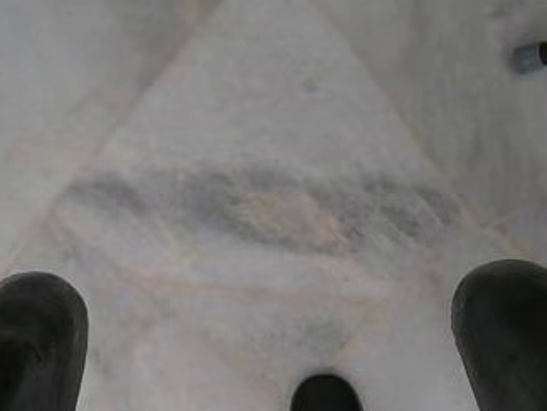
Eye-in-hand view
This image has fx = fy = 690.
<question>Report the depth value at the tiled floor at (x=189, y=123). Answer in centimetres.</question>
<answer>approximately 69.0 centimetres</answer>
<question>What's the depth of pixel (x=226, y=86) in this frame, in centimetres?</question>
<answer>approximately 69.5 centimetres</answer>
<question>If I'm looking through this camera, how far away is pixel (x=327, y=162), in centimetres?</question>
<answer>approximately 67.4 centimetres</answer>
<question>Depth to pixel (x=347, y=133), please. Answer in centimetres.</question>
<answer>approximately 67.9 centimetres</answer>
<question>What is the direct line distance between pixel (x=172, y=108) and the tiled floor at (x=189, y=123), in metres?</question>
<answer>approximately 0.024 metres</answer>
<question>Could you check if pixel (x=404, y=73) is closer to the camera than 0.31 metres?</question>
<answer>no</answer>
